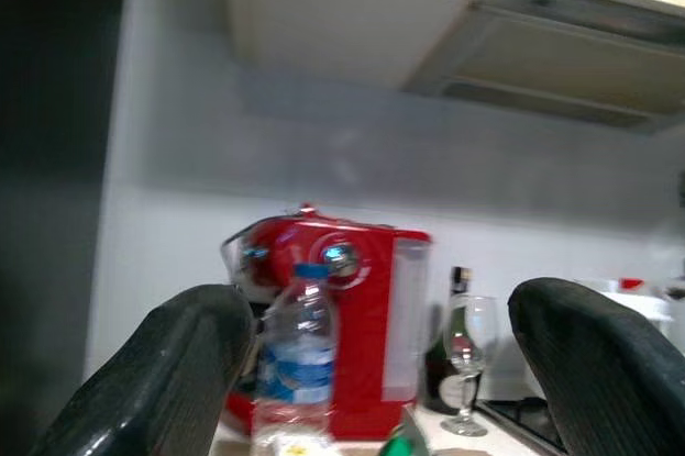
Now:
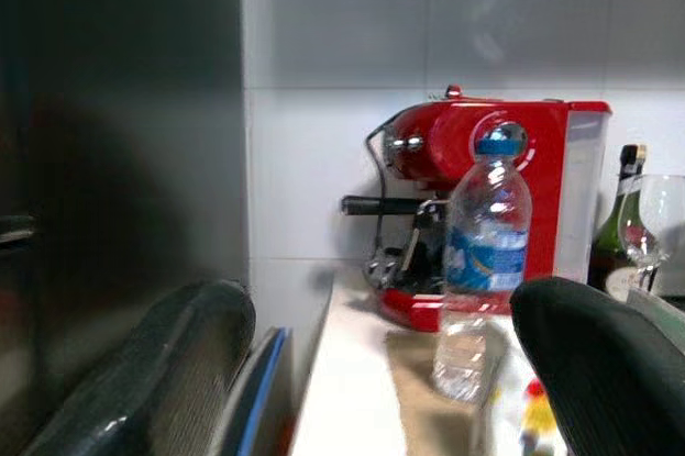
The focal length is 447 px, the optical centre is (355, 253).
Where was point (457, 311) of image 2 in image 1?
[271, 422]
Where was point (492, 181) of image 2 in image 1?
[304, 300]
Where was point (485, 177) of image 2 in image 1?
[298, 296]
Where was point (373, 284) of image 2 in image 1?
hidden
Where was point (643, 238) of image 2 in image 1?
[466, 349]
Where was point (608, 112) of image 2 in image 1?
[428, 241]
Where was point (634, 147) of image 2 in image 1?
[459, 269]
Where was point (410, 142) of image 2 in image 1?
[256, 252]
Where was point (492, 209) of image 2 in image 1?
[299, 327]
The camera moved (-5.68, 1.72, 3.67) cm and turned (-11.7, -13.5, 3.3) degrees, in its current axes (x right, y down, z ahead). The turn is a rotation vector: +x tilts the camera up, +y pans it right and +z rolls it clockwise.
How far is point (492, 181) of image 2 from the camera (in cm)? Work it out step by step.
In image 1: (304, 300)
Lens distortion: small
Without the rotation = (304, 300) rotated by (11.7, 13.5, -3.3) degrees = (410, 208)
Shift in x = 410 - 492 = -82 px
Pixels from centre = 410 - 355 = 55 px
Depth = (focal length * move right - pixels from centre * move ahead) / shift = (447 * (-5.68) - 55 * 3.67) / (-82) = (-2538.96 - 201.85) / (-82) = -2740.81 / (-82) = 33.4 cm
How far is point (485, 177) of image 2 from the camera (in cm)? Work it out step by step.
In image 1: (298, 296)
Lens distortion: small
Without the rotation = (298, 296) rotated by (11.7, 13.5, -3.3) degrees = (404, 204)
Shift in x = 404 - 485 = -81 px
Pixels from centre = 404 - 355 = 49 px
Depth = (focal length * move right - pixels from centre * move ahead) / shift = (447 * (-5.68) - 49 * 3.67) / (-81) = (-2538.96 - 179.83) / (-81) = -2718.79 / (-81) = 33.6 cm
